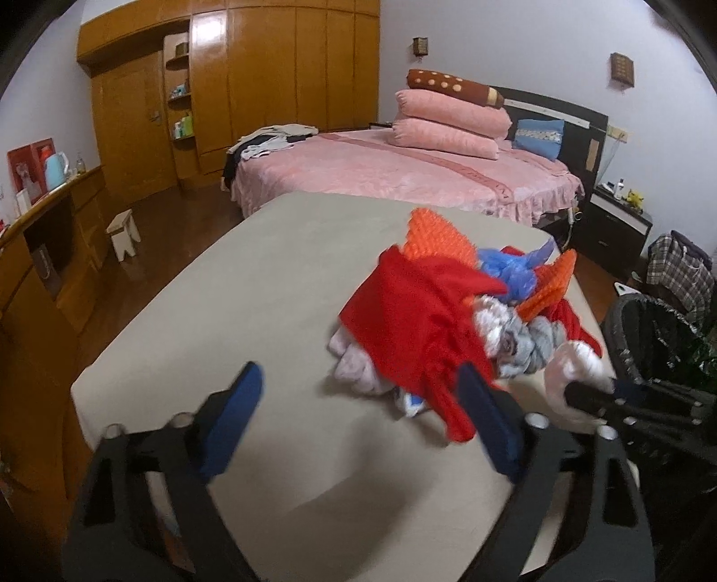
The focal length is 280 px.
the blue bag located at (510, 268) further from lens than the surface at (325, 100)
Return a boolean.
false
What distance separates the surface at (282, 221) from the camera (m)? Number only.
0.45
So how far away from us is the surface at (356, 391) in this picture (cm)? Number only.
21
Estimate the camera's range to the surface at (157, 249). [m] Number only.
1.52
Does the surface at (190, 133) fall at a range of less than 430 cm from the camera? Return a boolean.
true
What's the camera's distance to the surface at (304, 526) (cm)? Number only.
12
